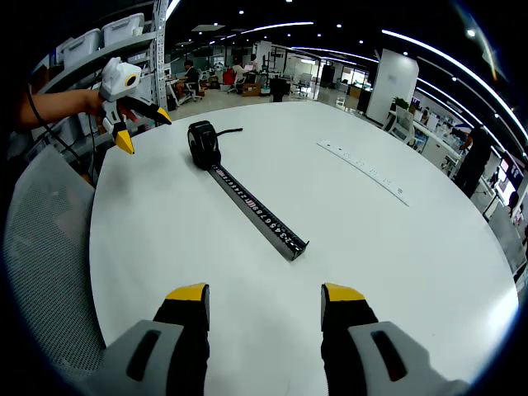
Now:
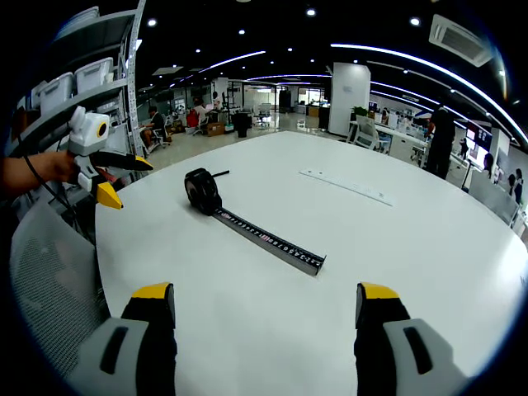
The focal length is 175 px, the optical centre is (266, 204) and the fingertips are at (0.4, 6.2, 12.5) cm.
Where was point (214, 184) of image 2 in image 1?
[215, 138]
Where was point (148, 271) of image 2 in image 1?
[133, 216]
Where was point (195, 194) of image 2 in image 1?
[194, 146]
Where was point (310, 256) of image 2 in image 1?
[291, 237]
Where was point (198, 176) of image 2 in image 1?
[199, 128]
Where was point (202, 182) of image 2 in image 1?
[201, 134]
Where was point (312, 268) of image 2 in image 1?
[289, 251]
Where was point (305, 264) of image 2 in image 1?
[283, 244]
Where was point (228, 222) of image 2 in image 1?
[220, 180]
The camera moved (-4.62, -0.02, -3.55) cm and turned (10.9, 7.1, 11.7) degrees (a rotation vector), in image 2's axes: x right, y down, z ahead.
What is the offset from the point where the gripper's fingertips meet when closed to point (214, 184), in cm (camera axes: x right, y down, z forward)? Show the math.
Same point in image 1: (215, 138)
Lens distortion: too large to triangulate
Estimated depth ≈ 34.1 cm
Right of the camera ≈ -10.4 cm
Down from the camera ≈ -4.0 cm
Offset = (right, down, depth) - fingertips = (-10.4, -4.0, 34.1) - (0.4, 6.2, 12.5) = (-10.8, -10.2, 21.6) cm
Between the fingers? no
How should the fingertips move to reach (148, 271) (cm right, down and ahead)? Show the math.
Same point in image 1: (133, 216)
Lens distortion: too large to triangulate
Estimated depth ≈ 22.2 cm
Right of the camera ≈ -19.3 cm
Down from the camera ≈ 10.9 cm
Offset = (right, down, depth) - fingertips = (-19.3, 10.9, 22.2) - (0.4, 6.2, 12.5) = (-19.7, 4.7, 9.7) cm
Between the fingers? no
